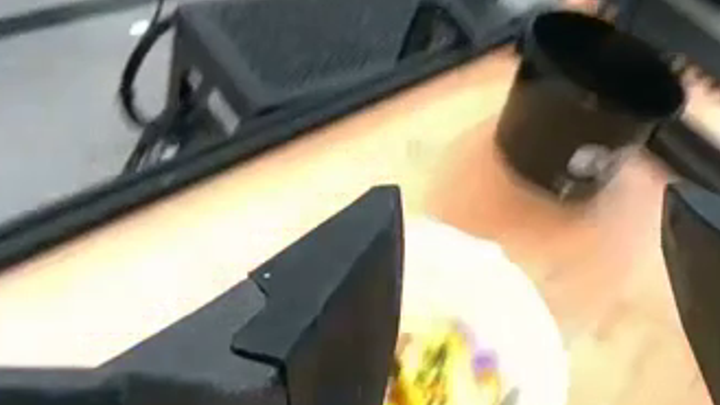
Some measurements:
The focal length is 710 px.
### Looking at the gripper, is the white bucket @ [458, 357] off to its left or its right? Reply in plain English.
It's left for the white bucket @ [458, 357].

### would 40 centimeters of forward travel leave the gripper short of the white bucket @ [458, 357]
(Y/N)
N

